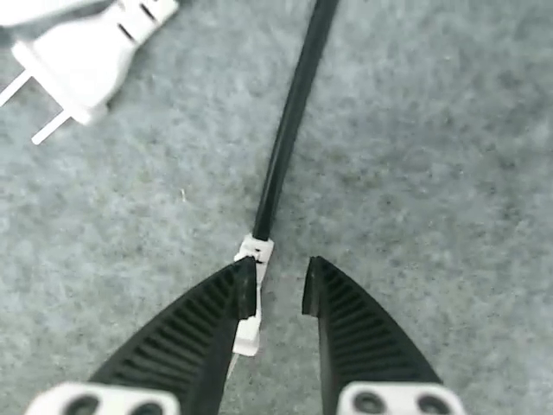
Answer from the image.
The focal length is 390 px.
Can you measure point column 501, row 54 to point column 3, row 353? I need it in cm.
around 19.1 cm
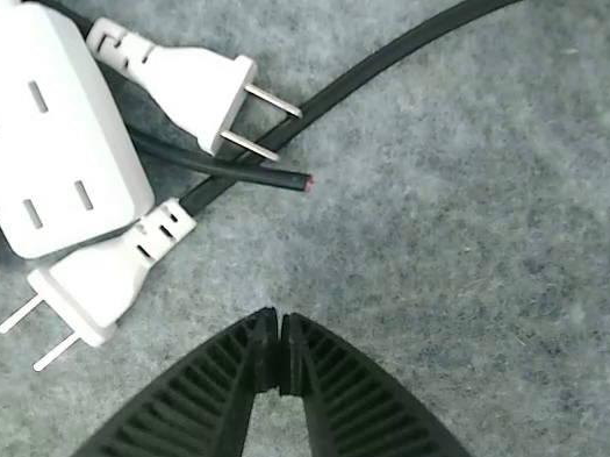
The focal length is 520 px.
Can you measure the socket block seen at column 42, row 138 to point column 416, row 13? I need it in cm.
around 9.6 cm
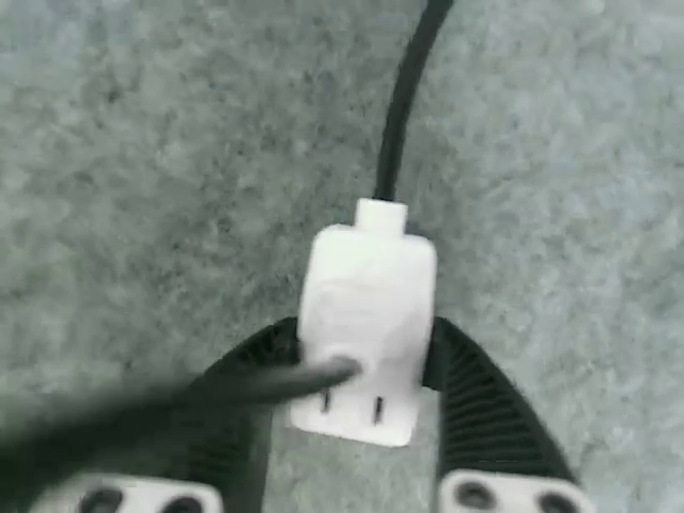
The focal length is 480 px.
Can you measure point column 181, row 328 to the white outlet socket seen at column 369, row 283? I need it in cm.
around 5.4 cm
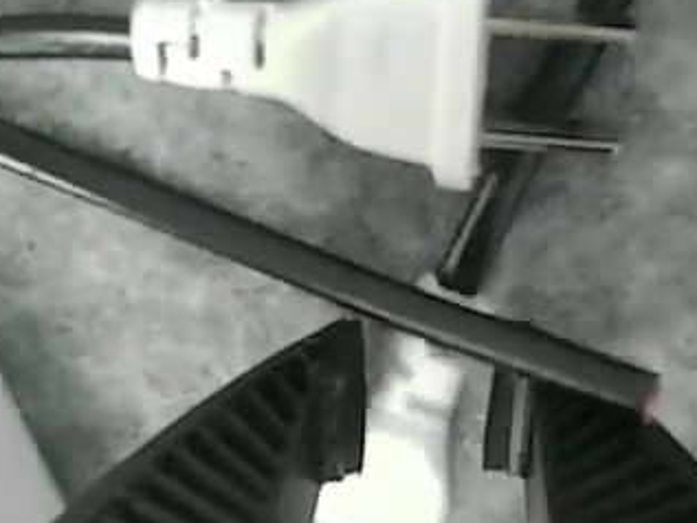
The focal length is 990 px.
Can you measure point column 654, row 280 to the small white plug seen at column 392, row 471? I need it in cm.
around 4.0 cm
